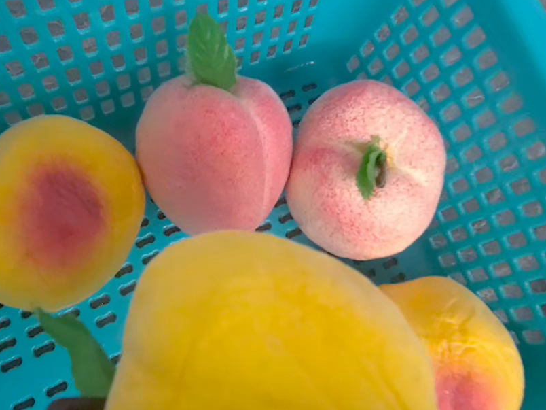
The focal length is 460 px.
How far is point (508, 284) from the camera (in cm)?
22.0
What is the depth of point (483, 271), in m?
0.23
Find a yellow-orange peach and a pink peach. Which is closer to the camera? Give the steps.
Yellow-orange peach: at (45, 203), depth ~ 16.6 cm
Pink peach: at (362, 118), depth ~ 19.9 cm
Comparison: 16.6 < 19.9
Answer: yellow-orange peach
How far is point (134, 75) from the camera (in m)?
0.22
